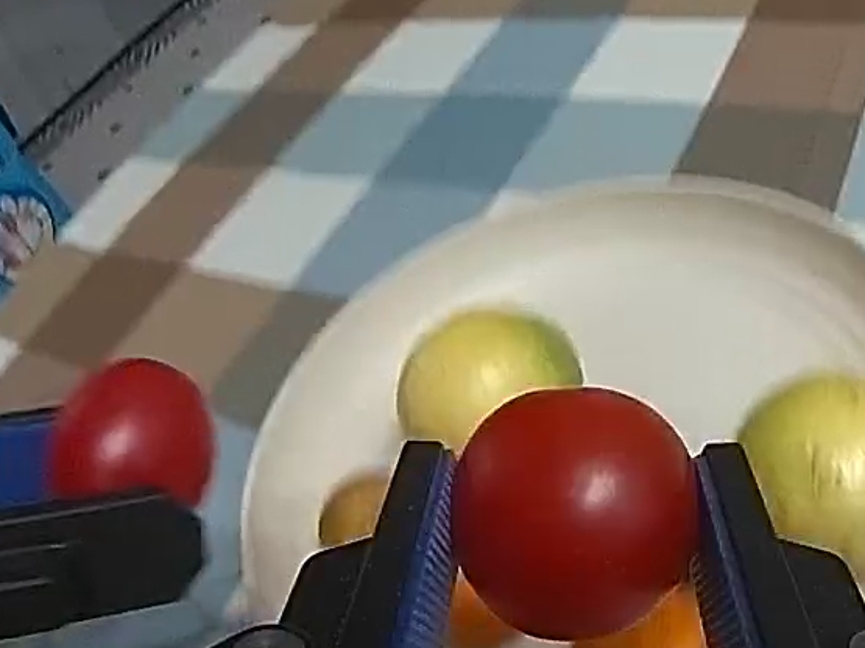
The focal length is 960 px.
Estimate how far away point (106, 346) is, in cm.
37.1
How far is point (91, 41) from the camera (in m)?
2.27
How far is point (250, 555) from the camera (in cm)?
23.8
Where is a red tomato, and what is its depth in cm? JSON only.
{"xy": [572, 486], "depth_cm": 11.0}
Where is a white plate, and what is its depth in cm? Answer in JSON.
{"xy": [694, 296], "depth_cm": 29.9}
